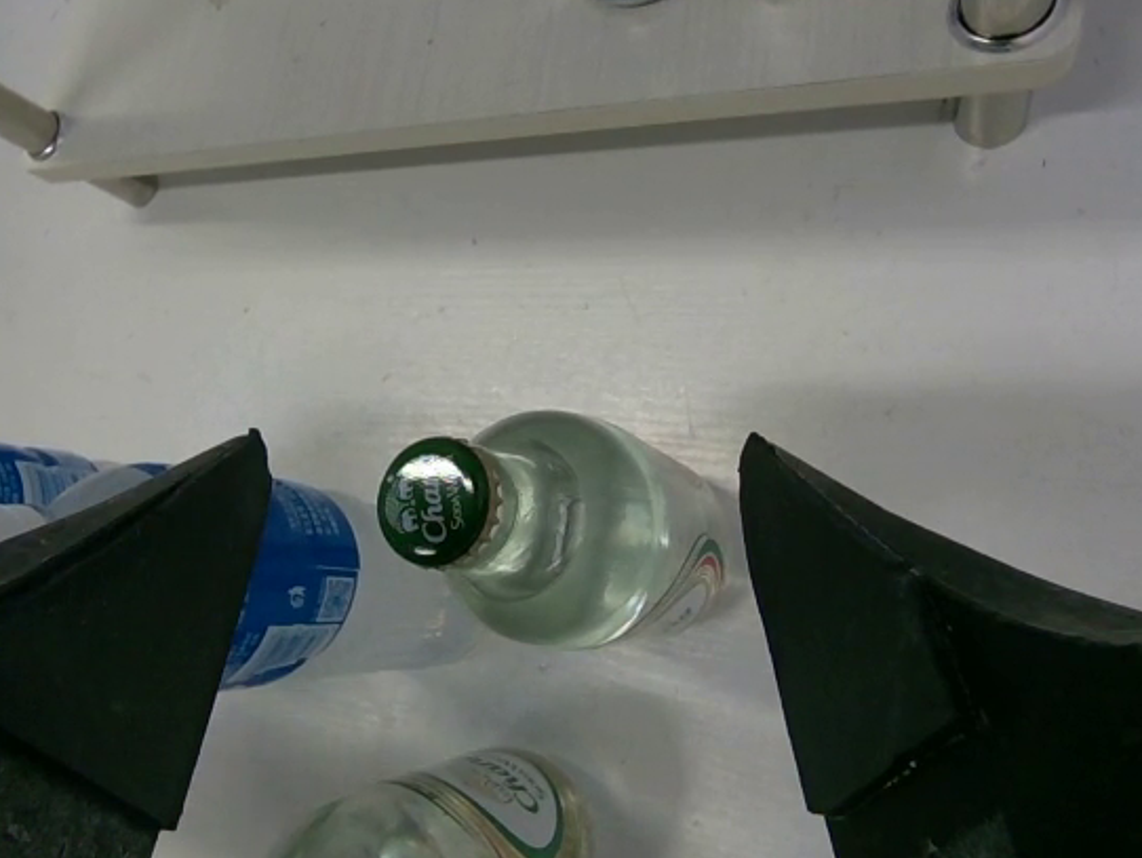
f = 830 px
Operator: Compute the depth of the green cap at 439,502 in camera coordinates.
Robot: Somewhere near 17 centimetres.
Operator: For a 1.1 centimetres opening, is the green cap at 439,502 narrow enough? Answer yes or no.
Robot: No
